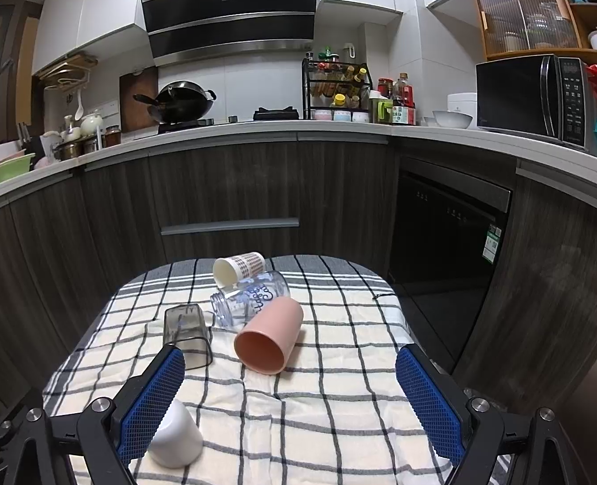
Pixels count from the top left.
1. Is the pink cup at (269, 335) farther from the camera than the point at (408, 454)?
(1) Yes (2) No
1
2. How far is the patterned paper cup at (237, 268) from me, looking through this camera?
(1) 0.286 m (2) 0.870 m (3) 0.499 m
3
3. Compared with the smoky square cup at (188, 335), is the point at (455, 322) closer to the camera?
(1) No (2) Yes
1
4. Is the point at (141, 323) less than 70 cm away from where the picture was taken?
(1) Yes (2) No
1
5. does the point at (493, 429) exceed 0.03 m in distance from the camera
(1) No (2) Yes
2
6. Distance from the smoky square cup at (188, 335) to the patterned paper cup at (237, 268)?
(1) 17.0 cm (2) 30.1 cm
1
